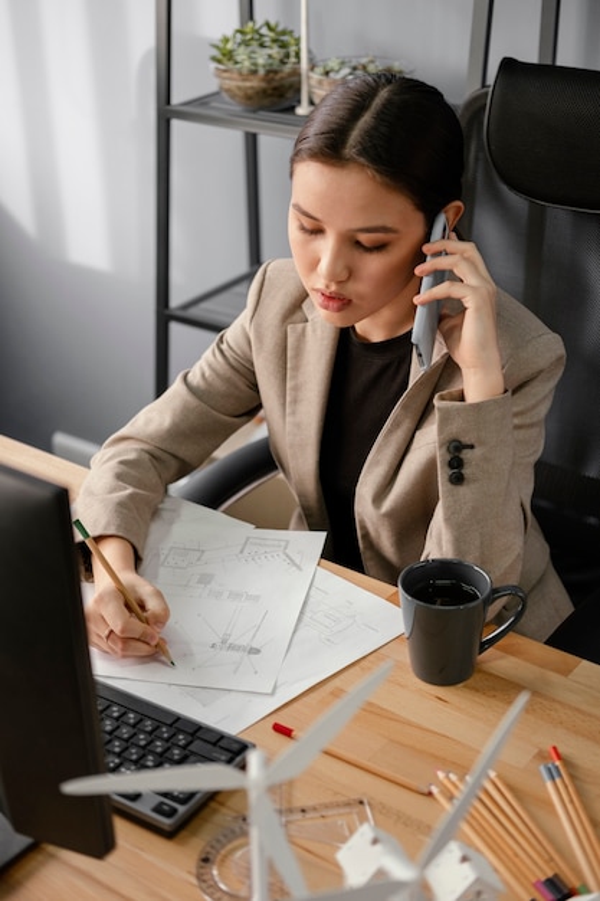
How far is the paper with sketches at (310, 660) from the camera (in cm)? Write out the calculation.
Edges: (98, 677), (399, 609)
Actual size parallel to the image plane ≈ 30.7 cm
Size in the image = √((399 − 98)² + (677 − 609)²) = 309 px
Focal length ≈ 1200 px
Depth = focal length × actual size ÷ size in the image = 1200 × 30.7 ÷ 309 = 119.2 cm
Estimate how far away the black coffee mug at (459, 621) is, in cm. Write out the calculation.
Edges: (400, 603), (526, 603)
Actual size parallel to the image plane ≈ 12.0 cm
Size in the image = 526 − 400 = 126 px
Depth = focal length × actual size ÷ size in the image = 1200 × 12.0 ÷ 126 = 114.3 cm
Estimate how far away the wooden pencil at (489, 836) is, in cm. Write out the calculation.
Edges: (437, 773), (543, 900)
Actual size parallel to the image plane ≈ 13.1 cm
Size in the image = √((543 − 437)² + (900 − 773)²) = 165 px
Depth = focal length × actual size ÷ size in the image = 1200 × 13.1 ÷ 165 = 95.3 cm
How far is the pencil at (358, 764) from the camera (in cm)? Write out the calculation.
Edges: (271, 726), (431, 794)
Actual size parallel to the image plane ≈ 15.0 cm
Size in the image = √((431 − 271)² + (794 − 726)²) = 174 px
Depth = focal length × actual size ÷ size in the image = 1200 × 15.0 ÷ 174 = 103.4 cm
